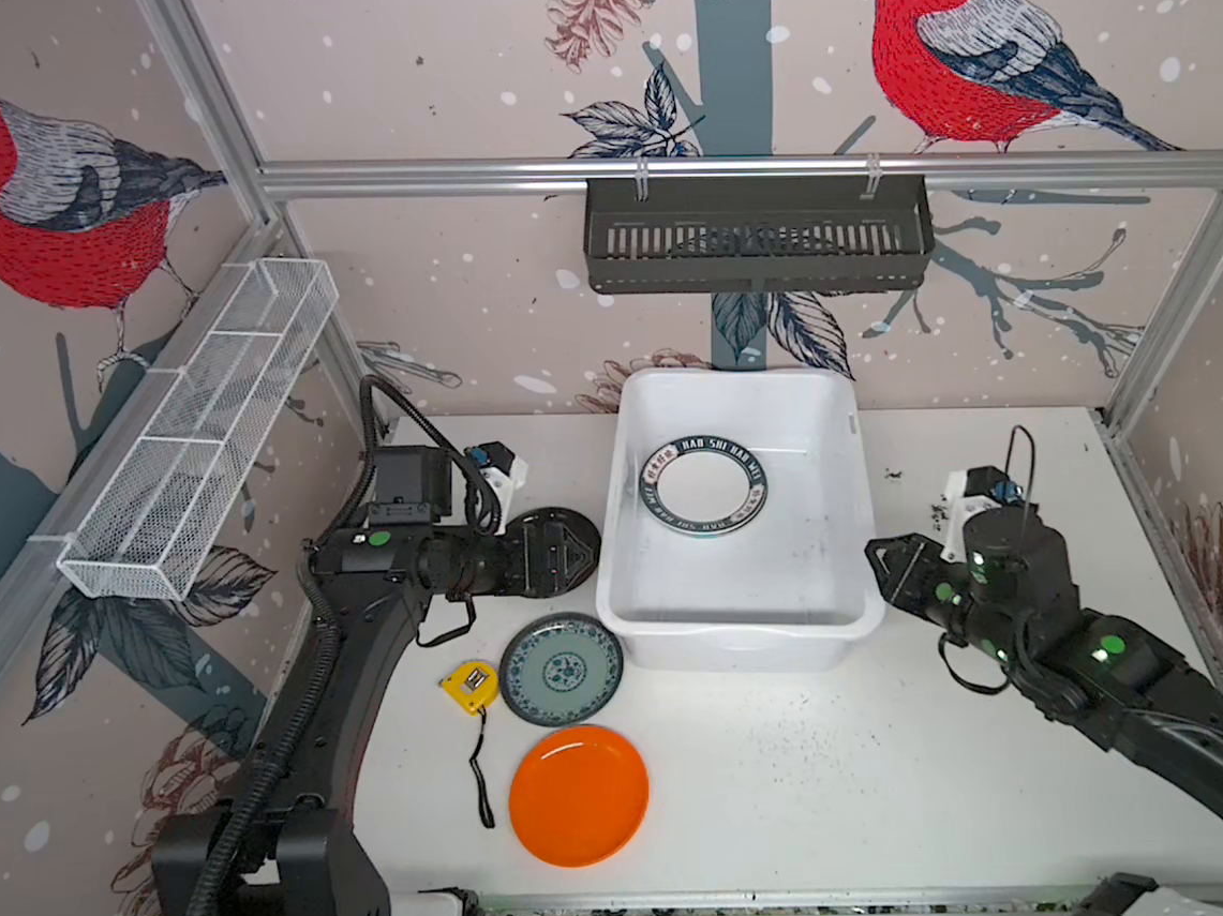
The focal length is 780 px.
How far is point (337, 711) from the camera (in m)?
0.473
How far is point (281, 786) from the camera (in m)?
0.427
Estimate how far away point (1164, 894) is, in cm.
64.9
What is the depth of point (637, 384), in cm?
108.9
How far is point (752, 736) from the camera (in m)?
0.909
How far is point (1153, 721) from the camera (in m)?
0.502
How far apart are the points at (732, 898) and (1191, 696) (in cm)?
51.2
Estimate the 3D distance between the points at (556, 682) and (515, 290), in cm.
54.2
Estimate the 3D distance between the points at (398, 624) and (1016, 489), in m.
0.505
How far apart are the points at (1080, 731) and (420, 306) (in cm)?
98.0
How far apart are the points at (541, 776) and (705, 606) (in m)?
0.289
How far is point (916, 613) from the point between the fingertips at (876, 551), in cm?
10.4
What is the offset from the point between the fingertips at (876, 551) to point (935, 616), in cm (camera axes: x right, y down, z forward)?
3.1, 5.0, -9.3
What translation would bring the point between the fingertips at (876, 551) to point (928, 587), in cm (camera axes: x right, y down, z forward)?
2.2, 2.3, -10.6
